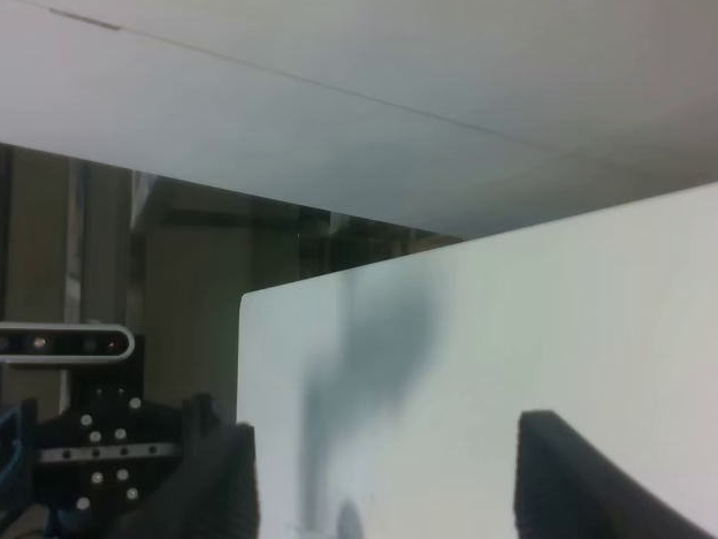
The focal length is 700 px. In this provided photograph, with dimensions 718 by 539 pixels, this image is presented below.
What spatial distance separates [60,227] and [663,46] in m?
1.57

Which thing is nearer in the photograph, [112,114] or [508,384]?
[508,384]

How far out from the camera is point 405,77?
41.6 centimetres

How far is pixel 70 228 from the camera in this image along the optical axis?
167.8 centimetres

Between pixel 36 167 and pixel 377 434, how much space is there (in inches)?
59.68

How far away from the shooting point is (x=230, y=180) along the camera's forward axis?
611 millimetres

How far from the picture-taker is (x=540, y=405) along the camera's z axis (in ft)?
0.90

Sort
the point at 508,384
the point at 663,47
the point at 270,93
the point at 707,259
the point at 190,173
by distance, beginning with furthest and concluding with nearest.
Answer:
the point at 190,173 > the point at 270,93 > the point at 663,47 > the point at 508,384 > the point at 707,259

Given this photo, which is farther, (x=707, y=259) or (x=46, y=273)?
(x=46, y=273)

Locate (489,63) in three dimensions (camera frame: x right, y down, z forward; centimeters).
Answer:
(7.1, -11.1, 38.2)

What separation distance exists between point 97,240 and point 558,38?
4.996 feet

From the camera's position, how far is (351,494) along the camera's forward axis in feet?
1.44

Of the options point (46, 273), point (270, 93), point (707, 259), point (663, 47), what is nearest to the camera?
point (707, 259)

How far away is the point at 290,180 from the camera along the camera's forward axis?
0.60 meters

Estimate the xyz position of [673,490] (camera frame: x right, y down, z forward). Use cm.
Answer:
(9.6, 6.7, 21.6)

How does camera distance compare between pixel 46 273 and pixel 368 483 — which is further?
pixel 46 273

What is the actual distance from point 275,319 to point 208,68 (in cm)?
24.1

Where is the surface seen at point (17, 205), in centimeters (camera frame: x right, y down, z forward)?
(-79.2, -14.8, 164.6)

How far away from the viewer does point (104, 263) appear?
5.538 ft

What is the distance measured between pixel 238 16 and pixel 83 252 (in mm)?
1430

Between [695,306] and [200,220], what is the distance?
63.82 inches

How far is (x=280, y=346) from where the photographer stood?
0.59m

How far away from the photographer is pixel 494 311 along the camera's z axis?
302 millimetres
